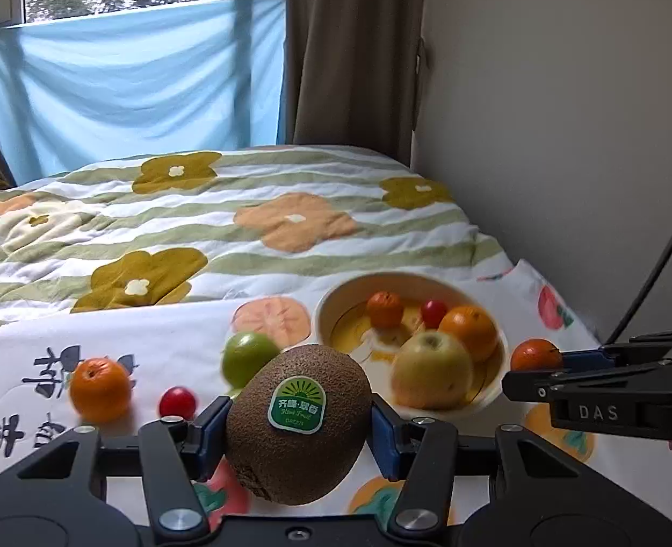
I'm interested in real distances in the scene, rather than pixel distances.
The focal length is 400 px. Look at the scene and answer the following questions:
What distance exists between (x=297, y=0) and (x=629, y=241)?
130.8cm

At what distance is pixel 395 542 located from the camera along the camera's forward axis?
0.054m

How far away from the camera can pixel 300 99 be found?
143.2cm

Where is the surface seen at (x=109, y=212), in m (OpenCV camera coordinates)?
(-0.613, -0.181, 0.963)

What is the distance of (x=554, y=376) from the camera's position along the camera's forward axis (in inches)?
7.07

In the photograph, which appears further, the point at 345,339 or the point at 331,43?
the point at 331,43

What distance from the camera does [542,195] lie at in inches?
38.54

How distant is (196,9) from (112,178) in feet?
2.475

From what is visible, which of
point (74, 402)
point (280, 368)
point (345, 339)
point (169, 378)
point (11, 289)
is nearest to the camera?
point (280, 368)

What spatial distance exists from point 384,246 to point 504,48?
2.400 ft

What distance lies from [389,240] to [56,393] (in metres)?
0.772

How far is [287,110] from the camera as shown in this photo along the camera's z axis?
150.4 centimetres

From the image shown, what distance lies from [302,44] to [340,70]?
0.590ft

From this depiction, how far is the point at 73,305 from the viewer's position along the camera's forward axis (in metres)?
0.677

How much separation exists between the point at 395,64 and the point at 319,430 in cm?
158.6

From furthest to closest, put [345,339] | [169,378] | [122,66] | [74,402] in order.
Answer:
[122,66] → [345,339] → [169,378] → [74,402]

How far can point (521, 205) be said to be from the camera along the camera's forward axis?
106.5 cm

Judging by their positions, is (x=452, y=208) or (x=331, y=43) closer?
(x=452, y=208)

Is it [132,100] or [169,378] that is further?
[132,100]

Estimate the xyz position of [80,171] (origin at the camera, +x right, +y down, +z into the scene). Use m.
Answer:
(-0.834, -0.363, 1.105)

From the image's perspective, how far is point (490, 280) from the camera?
52.8 centimetres

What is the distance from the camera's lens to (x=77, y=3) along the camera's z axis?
1.031m

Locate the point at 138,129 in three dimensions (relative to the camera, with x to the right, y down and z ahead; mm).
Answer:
(-778, -600, 1405)
